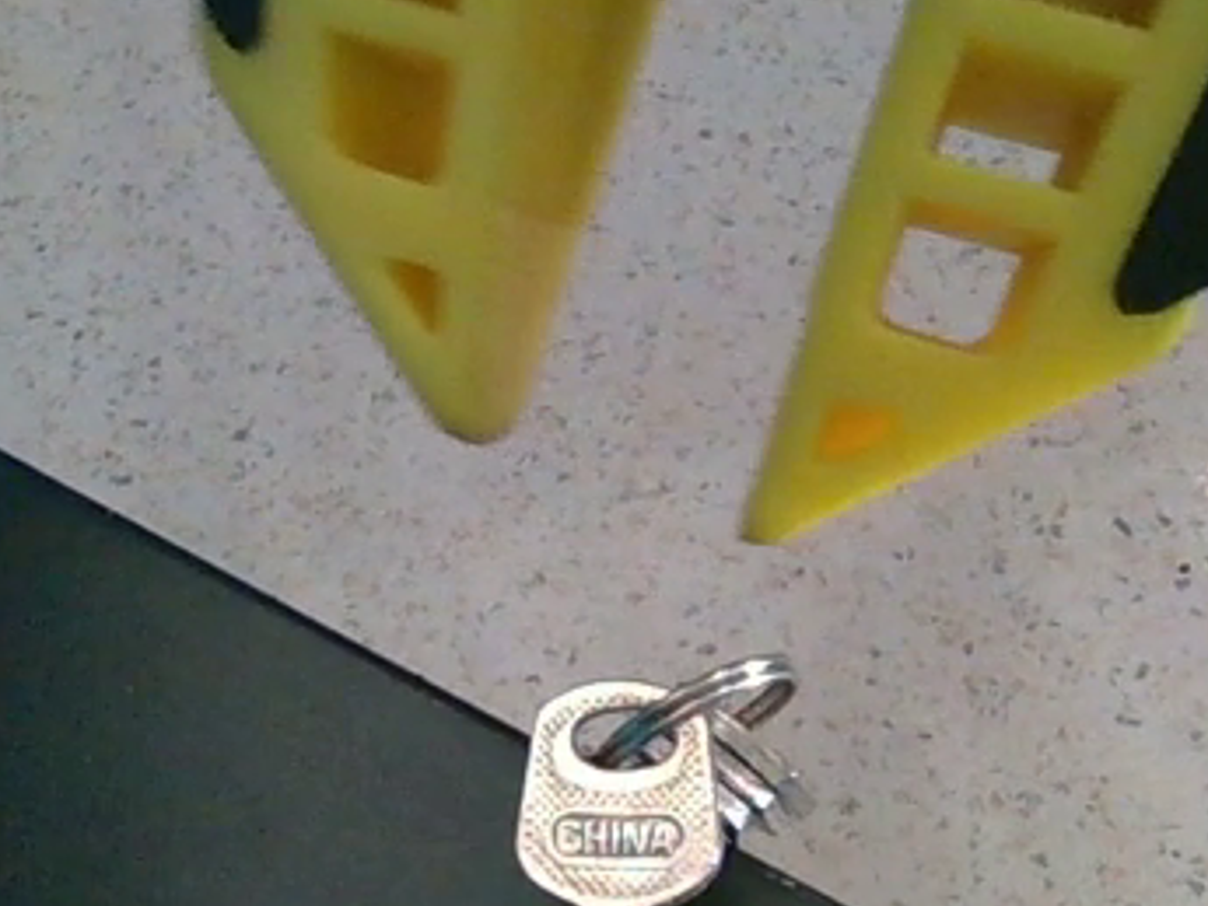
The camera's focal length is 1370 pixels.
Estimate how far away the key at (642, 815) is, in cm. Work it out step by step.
Actual size ≈ 1.3 cm
Edge pixels: (523, 815), (719, 815)
Size in pixels = 719 - 523 = 196 px
Distance = focal length * actual size / size in pixels = 1370 * 1.3 / 196 = 9.1 cm
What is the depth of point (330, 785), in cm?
11.8
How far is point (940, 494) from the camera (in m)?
0.312
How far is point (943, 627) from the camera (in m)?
0.300
